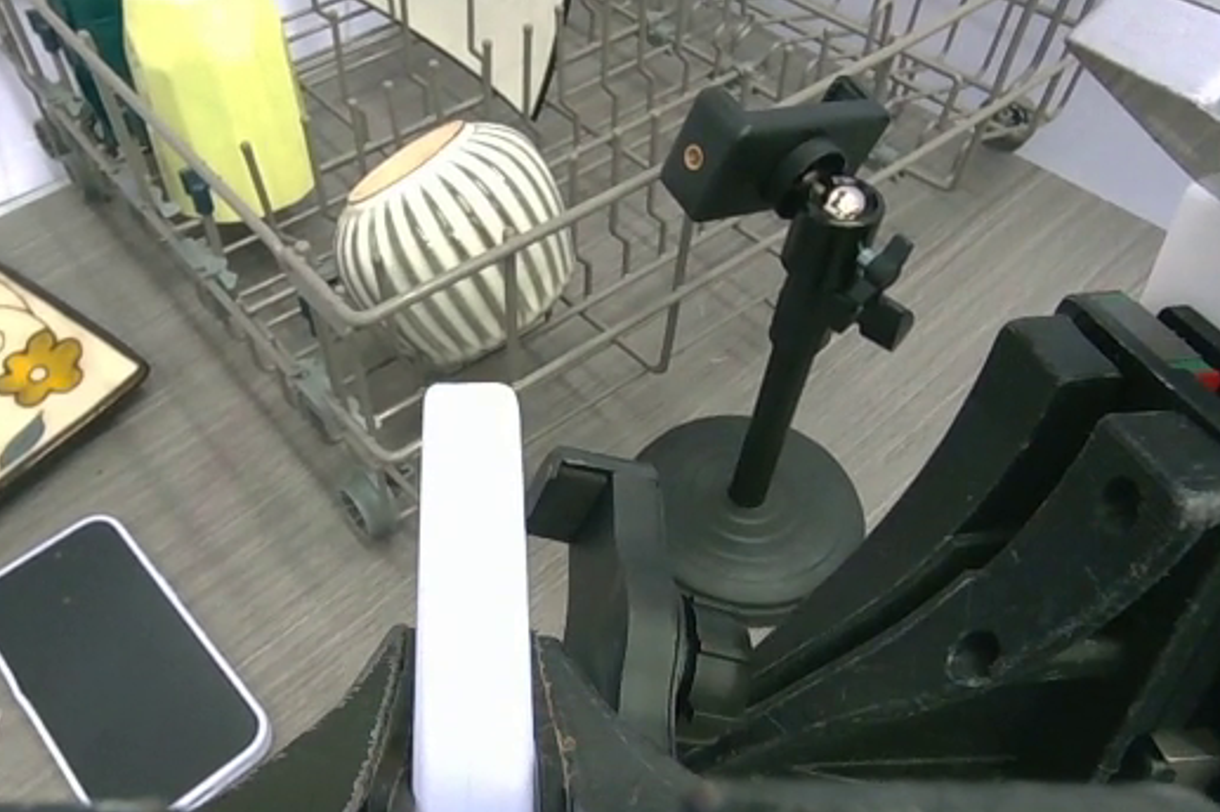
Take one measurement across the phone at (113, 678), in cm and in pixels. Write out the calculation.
Physical size ≈ 7.4 cm
Opposite edges: (38, 729), (195, 624)
Apparent size = sqrt((195 - 38)^2 + (729 - 624)^2) = 189 px
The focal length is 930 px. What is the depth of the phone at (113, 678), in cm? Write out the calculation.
Depth = focal length * physical size / apparent size = 930 * 7.4 / 189 = 36.4 cm
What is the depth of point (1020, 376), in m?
0.15
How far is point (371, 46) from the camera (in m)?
0.65
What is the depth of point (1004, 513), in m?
0.16
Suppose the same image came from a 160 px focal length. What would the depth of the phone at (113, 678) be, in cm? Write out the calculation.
Depth = focal length * physical size / apparent size = 160 * 7.4 / 189 = 6.3 cm
